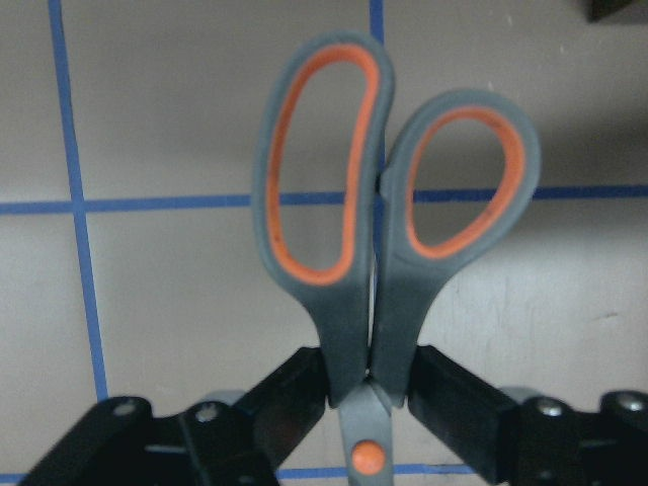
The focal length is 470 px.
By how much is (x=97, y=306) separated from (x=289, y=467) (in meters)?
0.207

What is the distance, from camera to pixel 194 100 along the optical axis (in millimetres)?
343

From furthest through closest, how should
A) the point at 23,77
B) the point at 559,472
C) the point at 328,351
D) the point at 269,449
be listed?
1. the point at 23,77
2. the point at 328,351
3. the point at 269,449
4. the point at 559,472

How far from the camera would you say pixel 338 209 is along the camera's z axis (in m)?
0.361

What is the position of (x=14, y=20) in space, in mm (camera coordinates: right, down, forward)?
(-223, -155, 330)

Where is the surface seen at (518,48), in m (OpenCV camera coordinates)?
(0.135, -0.140, 0.341)

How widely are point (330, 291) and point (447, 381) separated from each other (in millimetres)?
37

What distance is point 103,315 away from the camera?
374 mm

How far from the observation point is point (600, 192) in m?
0.363

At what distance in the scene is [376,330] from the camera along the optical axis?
131 millimetres

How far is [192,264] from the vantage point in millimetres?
367

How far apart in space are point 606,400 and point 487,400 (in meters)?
0.025

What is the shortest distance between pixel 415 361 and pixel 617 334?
0.329 metres

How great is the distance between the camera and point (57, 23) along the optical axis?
1.086ft

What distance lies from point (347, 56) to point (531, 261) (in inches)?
9.97

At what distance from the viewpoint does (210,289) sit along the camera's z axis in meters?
0.371

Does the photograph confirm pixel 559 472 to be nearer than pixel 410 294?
Yes

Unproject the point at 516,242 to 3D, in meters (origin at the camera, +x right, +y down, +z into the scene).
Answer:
(0.144, 0.001, 0.369)

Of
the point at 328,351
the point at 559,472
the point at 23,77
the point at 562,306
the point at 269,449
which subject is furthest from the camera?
the point at 562,306

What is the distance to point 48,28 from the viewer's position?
0.332 meters

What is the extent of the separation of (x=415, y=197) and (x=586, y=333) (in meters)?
0.181

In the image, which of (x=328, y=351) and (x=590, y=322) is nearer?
(x=328, y=351)

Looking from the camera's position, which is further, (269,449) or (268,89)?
(268,89)
